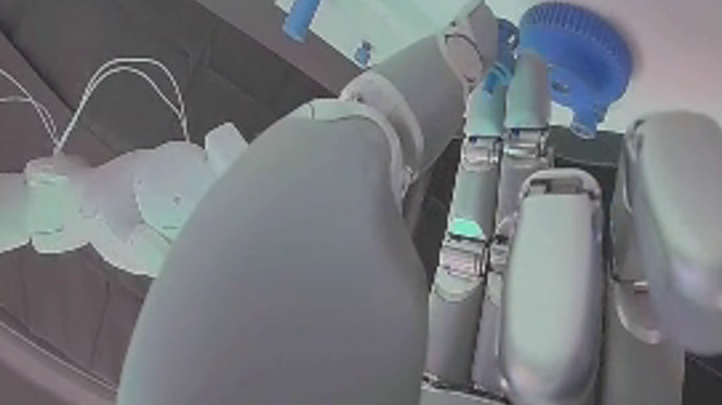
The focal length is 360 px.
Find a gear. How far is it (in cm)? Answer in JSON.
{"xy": [571, 46], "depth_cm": 13.8}
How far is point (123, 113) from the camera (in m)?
1.06
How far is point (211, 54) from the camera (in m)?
1.12
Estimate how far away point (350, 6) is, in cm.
24.8
